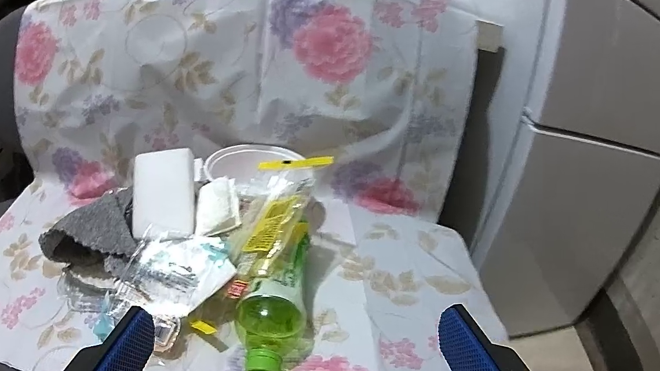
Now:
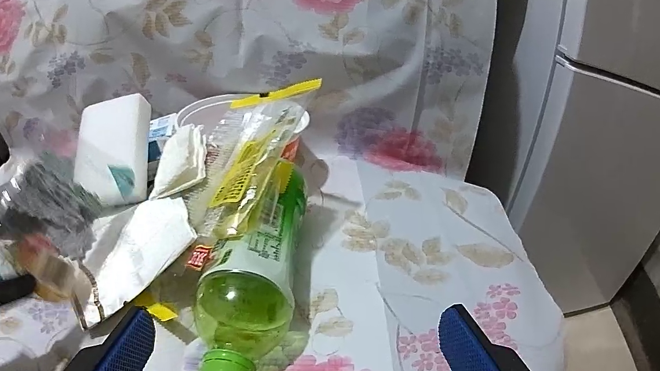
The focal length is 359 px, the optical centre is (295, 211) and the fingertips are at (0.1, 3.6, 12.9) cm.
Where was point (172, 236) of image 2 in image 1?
[219, 271]
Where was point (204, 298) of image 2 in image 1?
[242, 316]
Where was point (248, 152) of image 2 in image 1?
[274, 210]
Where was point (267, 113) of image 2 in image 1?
[290, 178]
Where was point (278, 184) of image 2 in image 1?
[296, 238]
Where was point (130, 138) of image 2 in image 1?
[180, 187]
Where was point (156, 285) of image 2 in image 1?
[201, 306]
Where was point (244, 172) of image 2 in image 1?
[272, 228]
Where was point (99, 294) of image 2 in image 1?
[156, 312]
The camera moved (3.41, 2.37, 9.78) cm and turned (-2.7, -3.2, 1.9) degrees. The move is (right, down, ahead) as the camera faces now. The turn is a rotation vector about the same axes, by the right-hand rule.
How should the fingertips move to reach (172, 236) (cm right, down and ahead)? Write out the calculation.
In image 1: (219, 271)
Lens distortion: small
Corrected for the turn = (219, 271) rotated by (2.7, 3.2, -1.9) degrees = (242, 255)
Parallax in x = 242 - 172 = 70 px
Pixels from centre = 242 - 295 = -53 px
Depth = (focal length * move right - pixels from centre * move ahead) / parallax = (359 * 3.41 - (-53) * 9.78) / 70 = (1224.19 - (-518.34)) / 70 = 1742.53 / 70 = 24.9 cm
Right of the camera ~ -8.9 cm
Down from the camera ~ 1.8 cm
Offset = (right, down, depth) - fingertips = (-8.9, 1.8, 24.9) - (0.1, 3.6, 12.9) = (-9.0, -1.8, 12.0) cm
If I closed now, would that point be between the fingertips? no
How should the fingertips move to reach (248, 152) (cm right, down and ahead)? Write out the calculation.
In image 1: (274, 210)
Lens distortion: small
Corrected for the turn = (274, 210) rotated by (2.7, 3.2, -1.9) degrees = (294, 193)
Parallax in x = 294 - 248 = 46 px
Pixels from centre = 294 - 295 = -1 px
Depth = (focal length * move right - pixels from centre * move ahead) / parallax = (359 * 3.41 - (-1) * 9.78) / 46 = (1224.19 - (-9.78)) / 46 = 1233.97 / 46 = 26.8 cm
Right of the camera = (x - centre x) * depth / focal length = (248 - 295) * 26.8 / 359 = -3.5 cm
Down from the camera = (y - centre y) * depth / focal length = (152 - 211) * 26.8 / 359 = -4.4 cm
Offset = (right, down, depth) - fingertips = (-3.5, -4.4, 26.8) - (0.1, 3.6, 12.9) = (-3.6, -8.0, 13.9) cm
If I closed now, would that point be between the fingertips? no
